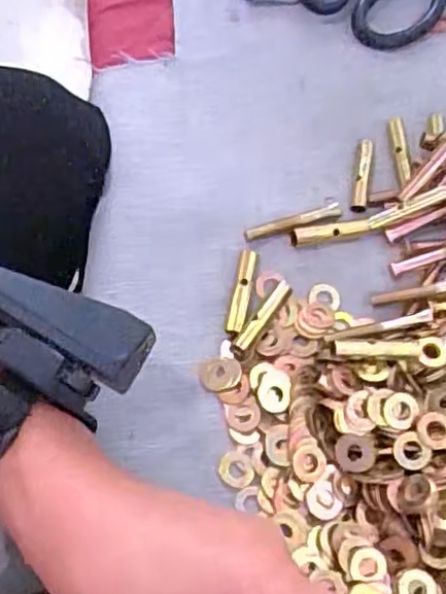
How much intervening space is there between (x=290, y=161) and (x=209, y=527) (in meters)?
0.216

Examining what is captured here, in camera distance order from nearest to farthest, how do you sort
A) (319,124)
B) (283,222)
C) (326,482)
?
(326,482) < (283,222) < (319,124)

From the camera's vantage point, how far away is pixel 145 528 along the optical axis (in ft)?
0.808

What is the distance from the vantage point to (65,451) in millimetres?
261

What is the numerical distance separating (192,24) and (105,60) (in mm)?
56

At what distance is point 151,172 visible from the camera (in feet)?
1.234

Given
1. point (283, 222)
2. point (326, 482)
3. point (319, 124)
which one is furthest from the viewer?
point (319, 124)

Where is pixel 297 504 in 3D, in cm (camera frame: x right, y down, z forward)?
(3.4, 9.5, 31.9)

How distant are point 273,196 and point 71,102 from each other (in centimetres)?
12.0

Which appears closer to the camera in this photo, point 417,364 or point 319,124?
point 417,364

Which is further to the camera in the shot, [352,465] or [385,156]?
[385,156]

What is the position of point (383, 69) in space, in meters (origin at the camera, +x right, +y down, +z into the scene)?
(0.095, -0.134, 0.411)

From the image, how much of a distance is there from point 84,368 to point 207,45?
0.235m

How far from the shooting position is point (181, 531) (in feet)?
0.809

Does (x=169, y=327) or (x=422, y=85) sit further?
(x=422, y=85)

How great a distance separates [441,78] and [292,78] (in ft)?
0.285

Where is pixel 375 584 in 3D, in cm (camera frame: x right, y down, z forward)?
(6.6, 12.5, 30.6)

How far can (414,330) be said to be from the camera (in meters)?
0.349

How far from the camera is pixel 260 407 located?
334 mm

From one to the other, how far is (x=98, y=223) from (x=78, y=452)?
14.3 cm

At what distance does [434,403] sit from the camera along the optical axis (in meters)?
0.324

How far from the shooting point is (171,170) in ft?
1.239

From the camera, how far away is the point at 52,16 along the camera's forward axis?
0.964 meters
